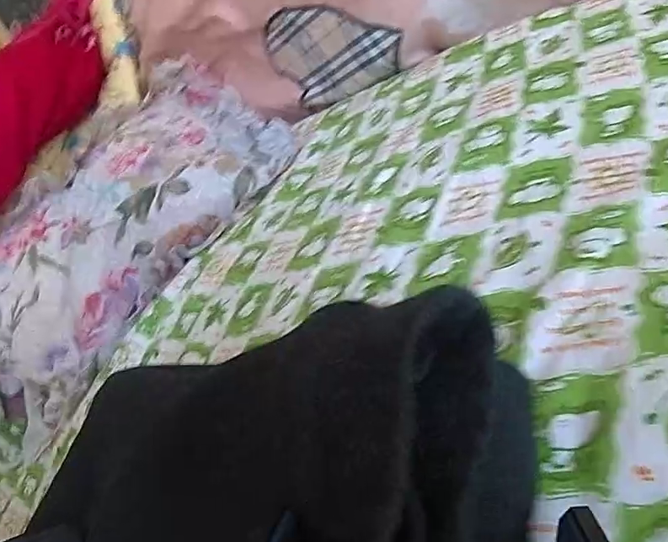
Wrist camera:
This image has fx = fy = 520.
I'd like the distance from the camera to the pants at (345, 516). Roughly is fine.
10 cm.
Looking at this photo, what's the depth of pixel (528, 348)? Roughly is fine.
18 cm.
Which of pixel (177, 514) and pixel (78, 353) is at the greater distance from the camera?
Pixel (78, 353).
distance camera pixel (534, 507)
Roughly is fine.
13 cm.
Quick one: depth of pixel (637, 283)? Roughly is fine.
17 cm.
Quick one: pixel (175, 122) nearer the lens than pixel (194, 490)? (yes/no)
No.
